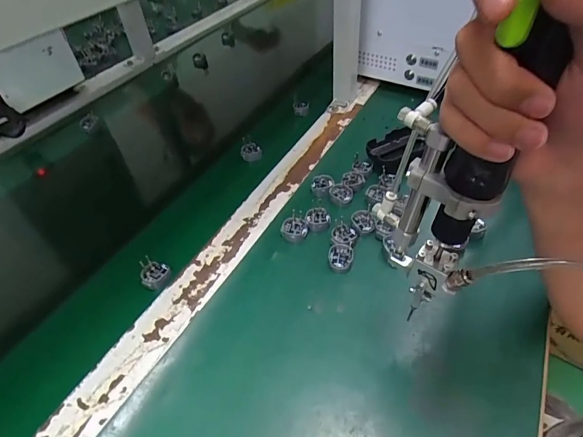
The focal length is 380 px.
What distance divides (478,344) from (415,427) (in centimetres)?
9.4

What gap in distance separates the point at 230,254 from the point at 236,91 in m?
0.70

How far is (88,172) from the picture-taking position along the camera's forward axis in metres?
0.84

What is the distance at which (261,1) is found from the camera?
44.35 inches

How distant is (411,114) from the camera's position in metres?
0.22

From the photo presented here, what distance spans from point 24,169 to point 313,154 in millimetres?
487

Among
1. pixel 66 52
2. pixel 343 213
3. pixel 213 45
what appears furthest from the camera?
pixel 213 45

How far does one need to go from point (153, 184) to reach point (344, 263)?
0.69 metres

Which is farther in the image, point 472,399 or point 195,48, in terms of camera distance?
point 195,48

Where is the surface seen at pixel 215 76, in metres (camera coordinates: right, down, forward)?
(-0.194, -0.368, 1.015)

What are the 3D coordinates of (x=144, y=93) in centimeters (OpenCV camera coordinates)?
(-35.1, -30.1, 94.9)

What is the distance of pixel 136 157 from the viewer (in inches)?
34.97

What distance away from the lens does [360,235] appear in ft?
1.37

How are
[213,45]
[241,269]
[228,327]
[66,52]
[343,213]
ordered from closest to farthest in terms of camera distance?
[228,327]
[241,269]
[343,213]
[66,52]
[213,45]

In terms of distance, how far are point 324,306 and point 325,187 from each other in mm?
160

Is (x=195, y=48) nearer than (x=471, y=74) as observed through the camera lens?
No

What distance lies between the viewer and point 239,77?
968mm

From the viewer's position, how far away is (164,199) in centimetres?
98.5

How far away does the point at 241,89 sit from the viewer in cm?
100.2

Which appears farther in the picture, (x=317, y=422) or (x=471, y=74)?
(x=317, y=422)

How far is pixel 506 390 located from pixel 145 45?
84.8 centimetres

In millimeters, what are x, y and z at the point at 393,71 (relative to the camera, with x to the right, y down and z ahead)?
(171, -246, 633)

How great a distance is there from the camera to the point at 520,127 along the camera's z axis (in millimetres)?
163
